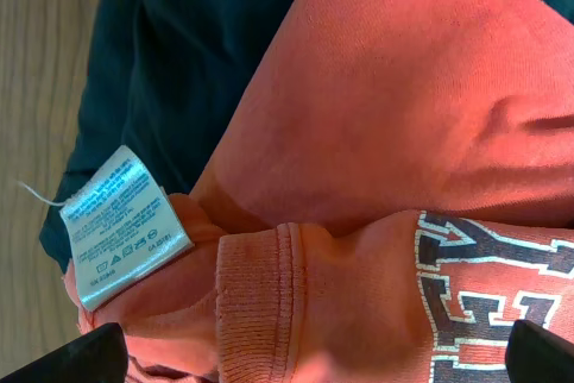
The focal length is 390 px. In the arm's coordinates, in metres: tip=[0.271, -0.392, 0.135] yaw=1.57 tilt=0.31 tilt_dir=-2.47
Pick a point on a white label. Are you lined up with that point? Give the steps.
White label: pixel (128, 237)
Where the gripper would land: (317, 341)
Offset right in the image ≈ -0.055 m
Offset up in the image ≈ 0.025 m
Image right, in the arm's axes = (cos(yaw), sin(yaw)) = (cos(1.57), sin(1.57)) = (0.001, 1.000)
Image up, in the arm's axes = (-sin(yaw), cos(yaw)) = (-1.000, 0.001)
Move = offset right × image right + offset up × image up = -0.055 × (0.001, 1.000) + 0.025 × (-1.000, 0.001) = (-0.025, -0.055) m
Goal = tip + move = (0.271, -0.392) + (-0.025, -0.055) = (0.246, -0.447) m
Length of the move = √((-0.025)² + (-0.055)²) = 0.060 m
Lined up (within 0.02 m)? 0.060 ≥ 0.02, so no
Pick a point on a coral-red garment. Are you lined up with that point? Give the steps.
Coral-red garment: pixel (434, 113)
Where the gripper would land: (317, 341)
Offset right in the image ≈ 0.028 m
Offset up in the image ≈ 0.060 m
Image right, in the arm's axes = (cos(yaw), sin(yaw)) = (cos(1.57), sin(1.57)) = (0.001, 1.000)
Image up, in the arm's axes = (-sin(yaw), cos(yaw)) = (-1.000, 0.001)
Move = offset right × image right + offset up × image up = 0.028 × (0.001, 1.000) + 0.060 × (-1.000, 0.001) = (-0.060, 0.028) m
Goal = tip + move = (0.271, -0.392) + (-0.060, 0.028) = (0.211, -0.364) m
Length of the move = √((-0.060)² + 0.028²) = 0.066 m
Lined up (within 0.02 m)? 0.066 ≥ 0.02, so no
